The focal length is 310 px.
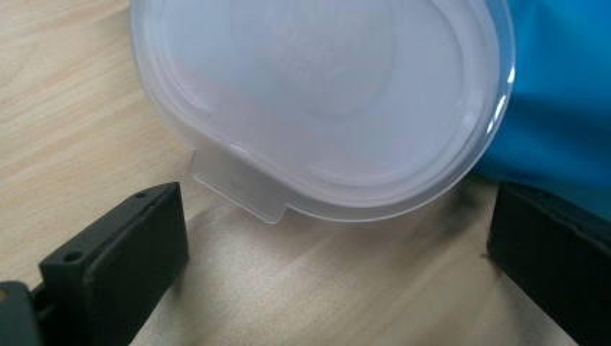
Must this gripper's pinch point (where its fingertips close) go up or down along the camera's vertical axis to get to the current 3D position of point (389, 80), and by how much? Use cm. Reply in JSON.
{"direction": "up", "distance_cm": 2.8}

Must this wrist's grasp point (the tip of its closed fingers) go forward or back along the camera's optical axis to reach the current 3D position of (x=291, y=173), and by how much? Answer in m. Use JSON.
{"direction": "back", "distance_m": 0.037}

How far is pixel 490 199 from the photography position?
0.349ft

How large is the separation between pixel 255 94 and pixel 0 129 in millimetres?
111

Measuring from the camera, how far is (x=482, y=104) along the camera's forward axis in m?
0.07

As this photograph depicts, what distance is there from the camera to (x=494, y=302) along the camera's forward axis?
0.301 ft

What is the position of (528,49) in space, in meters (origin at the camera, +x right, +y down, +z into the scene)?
(0.045, -0.025, 0.063)

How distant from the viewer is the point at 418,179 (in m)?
0.07

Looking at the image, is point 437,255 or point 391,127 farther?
point 437,255

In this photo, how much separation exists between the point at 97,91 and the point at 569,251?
159 millimetres

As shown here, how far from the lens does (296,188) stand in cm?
7.7

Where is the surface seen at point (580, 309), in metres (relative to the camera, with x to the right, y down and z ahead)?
(0.055, 0.027, 0.062)

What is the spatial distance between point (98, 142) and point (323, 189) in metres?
0.09

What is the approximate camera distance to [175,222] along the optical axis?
80 mm

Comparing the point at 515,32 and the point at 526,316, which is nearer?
the point at 515,32

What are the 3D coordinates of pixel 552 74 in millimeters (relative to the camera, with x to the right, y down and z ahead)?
(50, -20, 63)

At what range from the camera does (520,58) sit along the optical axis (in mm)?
64

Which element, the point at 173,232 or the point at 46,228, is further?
the point at 46,228

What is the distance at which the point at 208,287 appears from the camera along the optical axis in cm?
9.4

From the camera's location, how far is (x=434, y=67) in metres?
0.07

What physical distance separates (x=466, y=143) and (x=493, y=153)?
0.070 ft

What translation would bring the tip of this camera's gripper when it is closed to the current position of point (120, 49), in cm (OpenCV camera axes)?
(-9.1, -6.1, 2.2)

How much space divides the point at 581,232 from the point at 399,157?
0.122ft

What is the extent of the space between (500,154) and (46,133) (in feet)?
0.50

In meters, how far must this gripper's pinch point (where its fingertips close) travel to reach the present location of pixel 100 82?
0.10
